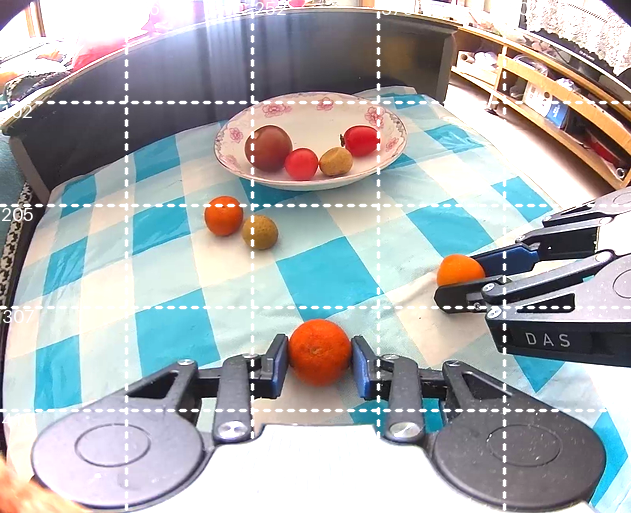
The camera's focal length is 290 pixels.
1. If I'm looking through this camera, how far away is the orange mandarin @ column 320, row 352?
13.2 cm
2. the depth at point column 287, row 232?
22.3 cm
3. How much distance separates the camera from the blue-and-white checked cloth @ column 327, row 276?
19.8 cm
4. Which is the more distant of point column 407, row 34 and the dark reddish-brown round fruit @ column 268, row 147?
Point column 407, row 34
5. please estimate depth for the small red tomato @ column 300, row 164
22.8 cm
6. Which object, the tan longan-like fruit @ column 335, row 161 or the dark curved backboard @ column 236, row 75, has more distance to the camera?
The dark curved backboard
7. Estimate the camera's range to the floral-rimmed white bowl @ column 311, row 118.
30.3 cm
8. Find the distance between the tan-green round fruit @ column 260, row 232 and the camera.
20.2 cm
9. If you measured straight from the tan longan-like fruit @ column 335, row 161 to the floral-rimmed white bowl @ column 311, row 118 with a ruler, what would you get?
11.2 cm
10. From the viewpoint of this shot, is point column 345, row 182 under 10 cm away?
No
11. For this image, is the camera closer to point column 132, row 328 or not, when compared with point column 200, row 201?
Yes
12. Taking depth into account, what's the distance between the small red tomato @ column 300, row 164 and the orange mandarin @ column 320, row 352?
15.9 cm
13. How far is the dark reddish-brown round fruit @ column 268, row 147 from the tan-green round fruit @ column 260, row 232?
8.2 cm
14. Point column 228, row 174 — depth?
26.8 cm
